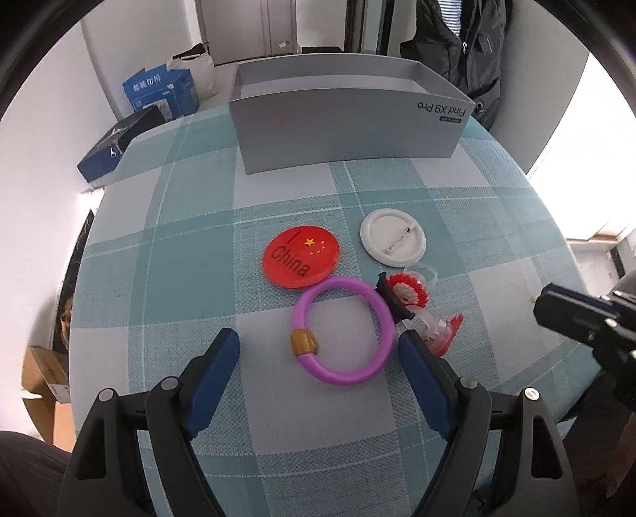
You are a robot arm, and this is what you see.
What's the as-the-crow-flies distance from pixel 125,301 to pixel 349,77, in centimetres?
27.1 cm.
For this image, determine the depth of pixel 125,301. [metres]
0.124 m.
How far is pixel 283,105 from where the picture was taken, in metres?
0.124 m.
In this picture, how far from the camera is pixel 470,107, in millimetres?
133 mm.
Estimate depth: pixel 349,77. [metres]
0.186 m.
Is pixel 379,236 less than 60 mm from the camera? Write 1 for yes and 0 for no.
0
